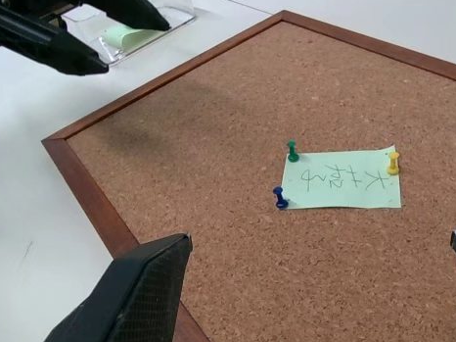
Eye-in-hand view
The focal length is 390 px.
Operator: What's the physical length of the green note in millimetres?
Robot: 75 millimetres
